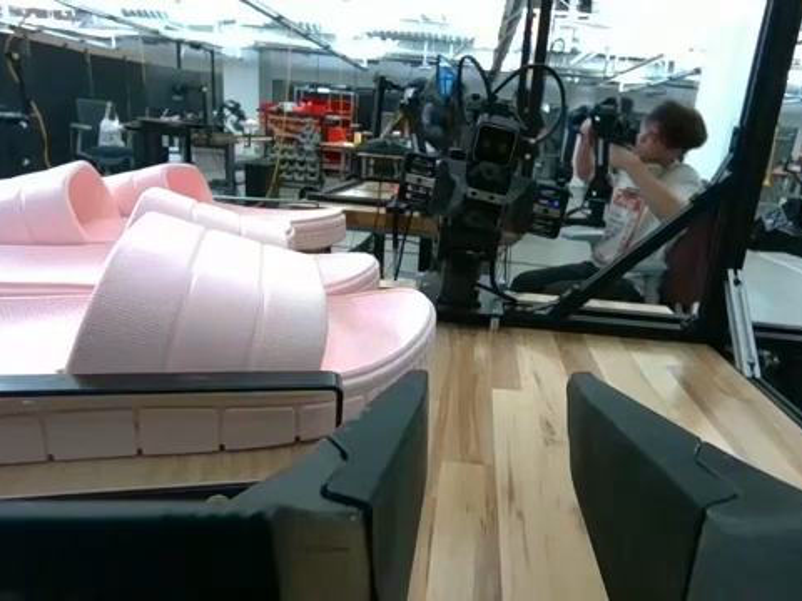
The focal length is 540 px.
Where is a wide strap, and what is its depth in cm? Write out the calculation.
Position in the image: (209, 297)
Edge pixels: (95, 293), (323, 290)
Size in the image = sqrt((323 - 95)**2 + (293 - 290)**2) = 228 px
True size ~ 7.0 cm
Distance = focal length * true size / size in the image = 540 * 7.0 / 228 = 16.6 cm
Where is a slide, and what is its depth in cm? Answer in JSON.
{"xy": [182, 316], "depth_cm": 16.3}
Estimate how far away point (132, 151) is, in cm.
469.4
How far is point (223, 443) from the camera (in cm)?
17.3
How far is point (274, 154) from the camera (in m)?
5.311
